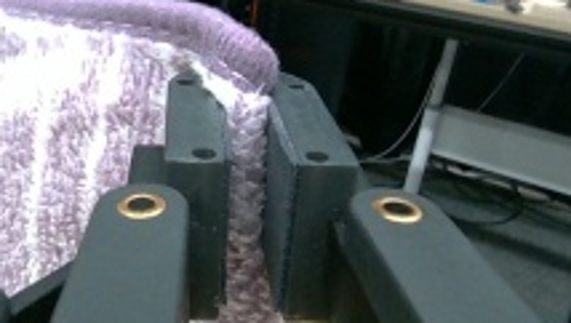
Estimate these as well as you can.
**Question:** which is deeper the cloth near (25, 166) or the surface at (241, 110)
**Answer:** The cloth near (25, 166)

